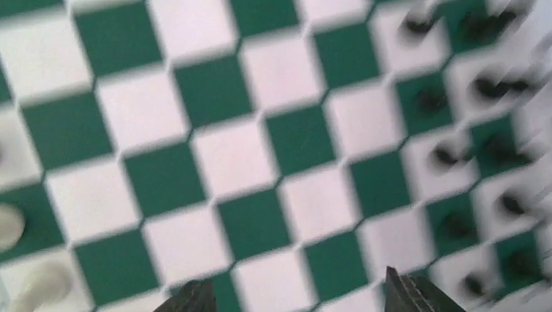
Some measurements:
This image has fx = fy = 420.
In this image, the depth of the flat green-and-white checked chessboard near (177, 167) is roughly 0.223 metres.
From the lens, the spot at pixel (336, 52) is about 0.226 metres away.
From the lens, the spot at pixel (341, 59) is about 0.227 metres away.
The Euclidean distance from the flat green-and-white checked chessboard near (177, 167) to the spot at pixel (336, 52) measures 0.104 metres.
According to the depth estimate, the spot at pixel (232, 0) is 0.217 metres from the camera.
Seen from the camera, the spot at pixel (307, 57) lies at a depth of 0.225 metres.
